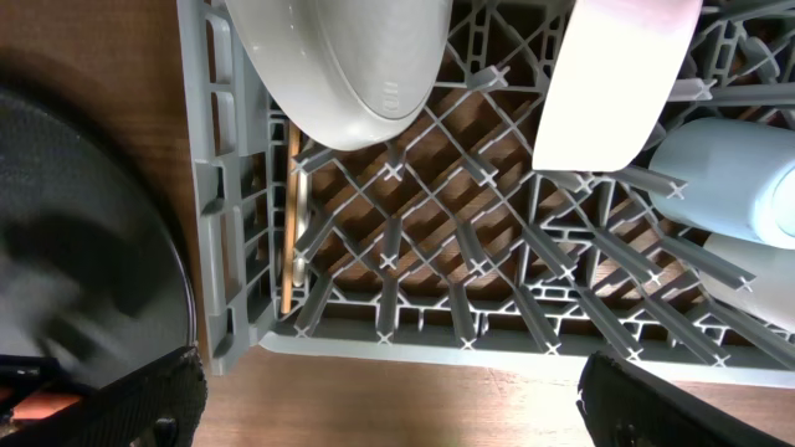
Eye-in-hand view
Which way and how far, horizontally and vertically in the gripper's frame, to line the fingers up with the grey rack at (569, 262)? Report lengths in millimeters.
Right by 105 millimeters; down by 52 millimeters
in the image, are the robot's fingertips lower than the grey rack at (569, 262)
Yes
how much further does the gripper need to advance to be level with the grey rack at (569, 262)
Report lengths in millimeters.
Roughly 140 millimeters
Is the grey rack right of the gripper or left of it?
Right
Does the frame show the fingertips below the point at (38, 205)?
Yes
